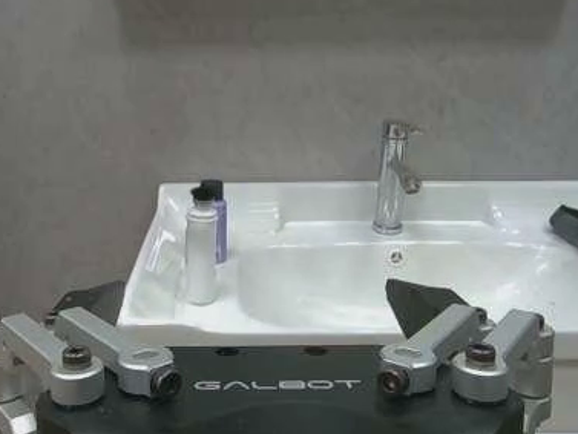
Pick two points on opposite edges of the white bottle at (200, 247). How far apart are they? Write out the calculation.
True span ≈ 15.0 cm
Opposite edges: (200, 187), (200, 304)
Span in the image = 304 − 187 = 117 px
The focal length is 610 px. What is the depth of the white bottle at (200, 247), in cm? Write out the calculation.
Distance = focal length × true span ÷ span in the image = 610 × 15.0 ÷ 117 = 78.2 cm
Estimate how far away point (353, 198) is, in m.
1.07
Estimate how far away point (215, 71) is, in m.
1.05
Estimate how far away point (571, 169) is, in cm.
109.2
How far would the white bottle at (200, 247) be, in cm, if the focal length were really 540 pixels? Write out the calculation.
Distance = focal length × true span ÷ span in the image = 540 × 15.0 ÷ 117 = 69.2 cm
